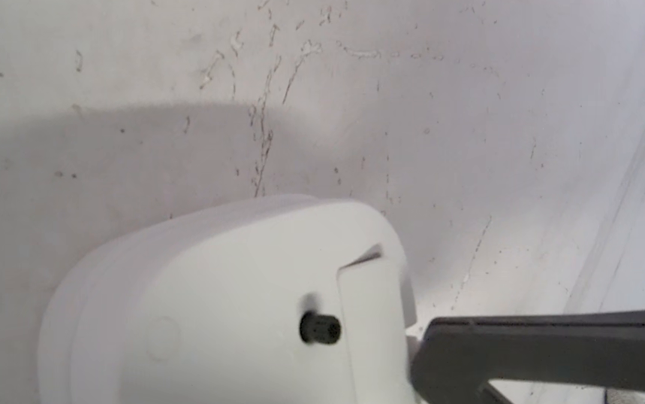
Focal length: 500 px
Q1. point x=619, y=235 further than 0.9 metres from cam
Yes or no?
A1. no

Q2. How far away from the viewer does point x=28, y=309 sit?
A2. Its depth is about 10 centimetres.

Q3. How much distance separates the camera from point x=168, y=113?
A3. That's 13 centimetres.

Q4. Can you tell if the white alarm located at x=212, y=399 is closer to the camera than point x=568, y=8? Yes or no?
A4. yes

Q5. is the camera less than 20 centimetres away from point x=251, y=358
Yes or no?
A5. yes

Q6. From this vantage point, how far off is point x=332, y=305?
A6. Close to 11 centimetres.

